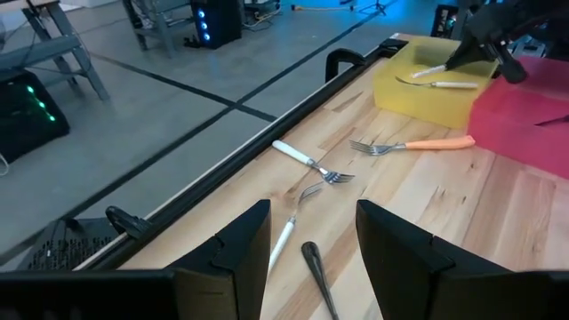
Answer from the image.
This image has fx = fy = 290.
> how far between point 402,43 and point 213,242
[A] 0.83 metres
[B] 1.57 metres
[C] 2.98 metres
[A] 0.83 metres
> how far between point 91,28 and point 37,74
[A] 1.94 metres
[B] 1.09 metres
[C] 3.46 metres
[A] 1.94 metres
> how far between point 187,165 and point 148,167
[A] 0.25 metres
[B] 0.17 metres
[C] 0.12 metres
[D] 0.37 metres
[A] 0.25 metres
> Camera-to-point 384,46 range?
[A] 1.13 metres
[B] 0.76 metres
[B] 0.76 metres
